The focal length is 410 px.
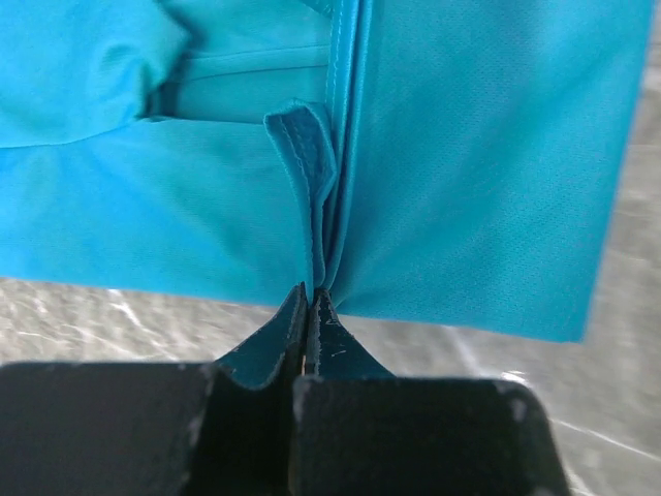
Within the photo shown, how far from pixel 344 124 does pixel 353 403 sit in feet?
0.508

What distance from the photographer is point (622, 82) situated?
161mm

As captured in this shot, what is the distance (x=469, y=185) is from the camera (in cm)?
17.2

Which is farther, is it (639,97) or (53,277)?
(53,277)

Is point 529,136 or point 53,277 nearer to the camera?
point 529,136

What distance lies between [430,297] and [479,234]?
0.035m

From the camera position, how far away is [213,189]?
7.62 inches

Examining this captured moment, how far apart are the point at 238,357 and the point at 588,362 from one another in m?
0.175

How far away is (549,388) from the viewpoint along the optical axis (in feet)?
0.622

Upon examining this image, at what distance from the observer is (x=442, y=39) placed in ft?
0.537

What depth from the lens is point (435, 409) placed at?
0.104ft

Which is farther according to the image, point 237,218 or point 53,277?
point 53,277

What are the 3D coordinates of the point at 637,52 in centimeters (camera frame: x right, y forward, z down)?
(12.3, 15.9, -7.9)

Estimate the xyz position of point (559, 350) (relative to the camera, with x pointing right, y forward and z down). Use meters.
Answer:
(0.108, 0.187, 0.047)

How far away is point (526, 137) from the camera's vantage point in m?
0.168

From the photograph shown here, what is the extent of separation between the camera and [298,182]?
15.8cm

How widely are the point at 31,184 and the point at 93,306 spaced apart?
0.232 feet

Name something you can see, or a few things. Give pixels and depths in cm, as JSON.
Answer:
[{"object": "teal t-shirt", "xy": [475, 165], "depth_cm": 17.1}]
